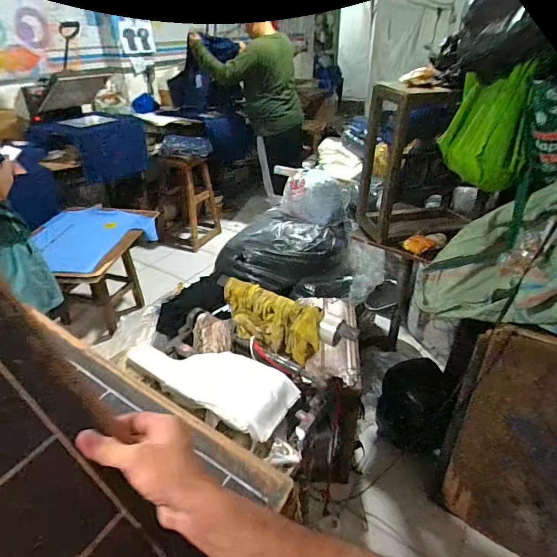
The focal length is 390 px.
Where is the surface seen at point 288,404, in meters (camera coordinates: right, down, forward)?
(0.025, 0.316, 0.981)

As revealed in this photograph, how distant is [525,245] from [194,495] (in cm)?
105.6

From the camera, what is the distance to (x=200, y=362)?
107.1 cm

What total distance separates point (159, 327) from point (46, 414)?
163.2cm

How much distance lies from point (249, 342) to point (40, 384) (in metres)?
0.78

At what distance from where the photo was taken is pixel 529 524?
123.8 cm

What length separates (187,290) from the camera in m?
1.89

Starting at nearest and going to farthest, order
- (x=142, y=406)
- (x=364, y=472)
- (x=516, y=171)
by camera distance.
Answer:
(x=142, y=406) → (x=516, y=171) → (x=364, y=472)

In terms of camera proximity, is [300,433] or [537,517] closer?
[300,433]

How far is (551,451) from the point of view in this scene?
3.396 feet

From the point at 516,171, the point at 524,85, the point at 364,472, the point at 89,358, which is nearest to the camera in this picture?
the point at 89,358

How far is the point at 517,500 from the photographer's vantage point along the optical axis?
1.22 meters

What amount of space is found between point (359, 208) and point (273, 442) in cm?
117.0

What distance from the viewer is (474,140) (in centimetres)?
104.5

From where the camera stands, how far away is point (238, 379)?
3.273 ft

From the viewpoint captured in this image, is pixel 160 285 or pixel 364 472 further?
pixel 160 285

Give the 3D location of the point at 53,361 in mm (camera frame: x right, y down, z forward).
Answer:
(-217, 80, 377)

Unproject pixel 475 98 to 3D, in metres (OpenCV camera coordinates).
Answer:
(0.544, -0.499, 1.081)

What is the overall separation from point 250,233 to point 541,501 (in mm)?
1432

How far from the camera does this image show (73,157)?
8.132ft

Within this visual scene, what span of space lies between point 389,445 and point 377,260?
0.85m

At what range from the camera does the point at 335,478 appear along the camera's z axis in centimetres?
154.2

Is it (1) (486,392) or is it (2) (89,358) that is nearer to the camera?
(2) (89,358)
